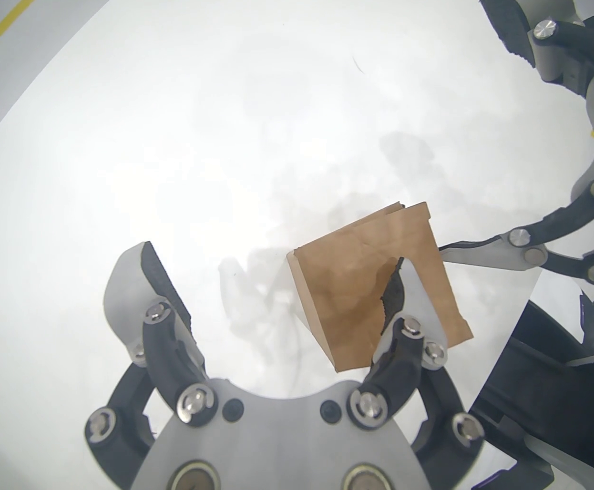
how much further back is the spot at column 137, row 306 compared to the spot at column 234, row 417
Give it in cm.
2.8 cm

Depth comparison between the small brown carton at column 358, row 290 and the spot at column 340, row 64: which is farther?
the spot at column 340, row 64

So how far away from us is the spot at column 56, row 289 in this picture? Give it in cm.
19.3 cm

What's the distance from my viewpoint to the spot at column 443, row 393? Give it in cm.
7.3 cm

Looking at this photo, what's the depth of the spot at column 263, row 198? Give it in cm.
22.6 cm

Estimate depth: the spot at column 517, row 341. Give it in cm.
52.3 cm

